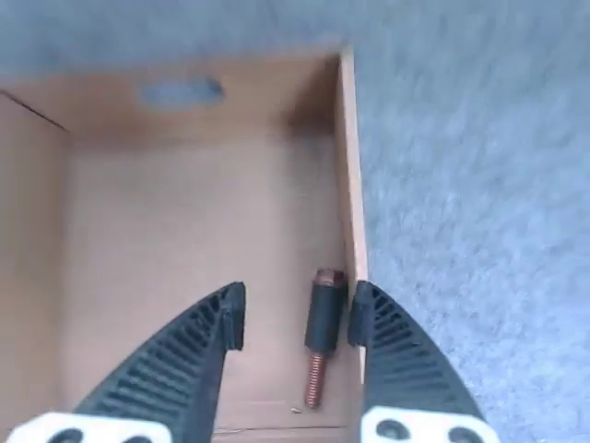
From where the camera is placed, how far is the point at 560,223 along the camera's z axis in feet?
0.756

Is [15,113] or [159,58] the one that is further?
[159,58]

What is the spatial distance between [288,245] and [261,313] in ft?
0.138

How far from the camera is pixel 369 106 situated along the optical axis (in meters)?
0.262

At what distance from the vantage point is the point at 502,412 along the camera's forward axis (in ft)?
0.707

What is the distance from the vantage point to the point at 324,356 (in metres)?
0.234

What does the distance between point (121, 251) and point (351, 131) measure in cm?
16.5

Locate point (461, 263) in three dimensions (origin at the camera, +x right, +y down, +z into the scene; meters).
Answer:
(0.089, 0.023, 0.231)

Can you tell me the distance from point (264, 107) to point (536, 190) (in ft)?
0.528

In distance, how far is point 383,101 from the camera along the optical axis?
261 millimetres

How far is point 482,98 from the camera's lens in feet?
0.815

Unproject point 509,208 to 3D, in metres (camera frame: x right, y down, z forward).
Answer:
(0.117, -0.008, 0.234)

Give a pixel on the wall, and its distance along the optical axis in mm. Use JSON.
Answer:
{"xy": [350, 166], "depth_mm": 185}

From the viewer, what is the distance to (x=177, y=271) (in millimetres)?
254

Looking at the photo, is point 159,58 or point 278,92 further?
point 159,58

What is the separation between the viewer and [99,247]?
26.2cm

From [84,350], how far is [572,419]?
0.273 meters
